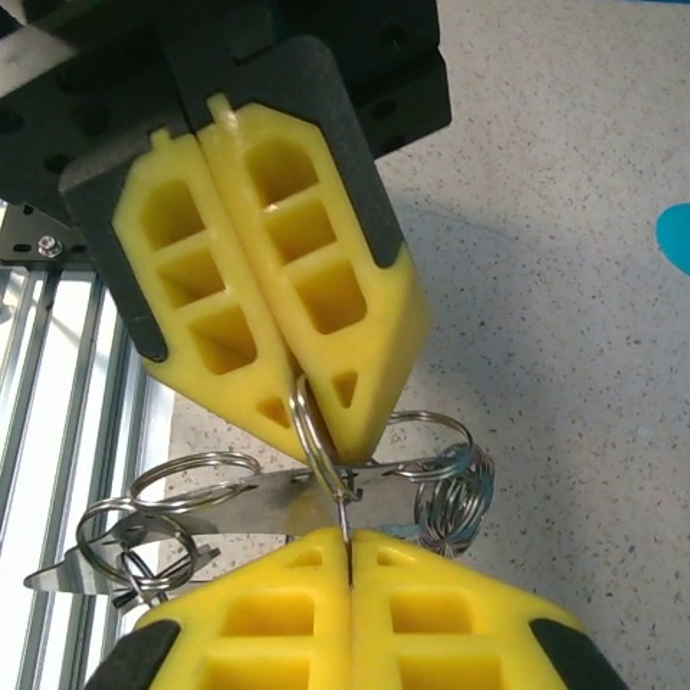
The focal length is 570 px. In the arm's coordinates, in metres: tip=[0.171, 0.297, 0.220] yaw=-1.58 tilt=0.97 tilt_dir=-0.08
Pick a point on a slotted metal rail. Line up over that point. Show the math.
Slotted metal rail: pixel (10, 388)
Going straight down, the gripper lands at: (304, 626)
Gap right in the picture ≈ -0.171 m
Gap up in the picture ≈ 0.119 m
Picture right, in the arm's axes = (cos(yaw), sin(yaw)) = (cos(-1.58), sin(-1.58)) = (-0.009, -1.000)
Picture up, in the arm's axes = (-sin(yaw), cos(yaw)) = (1.000, -0.009)
Move = gap right · picture right + gap up · picture up = -0.171 · (-0.009, -1.000) + 0.119 · (1.000, -0.009) = (0.121, 0.170) m
Target = tip + move = (0.171, 0.297) + (0.121, 0.170) = (0.292, 0.467) m
Distance to move = √(0.121² + 0.170²) = 0.209 m
Lined up before moving (within 0.02 m)? 0.209 ≥ 0.02, so no
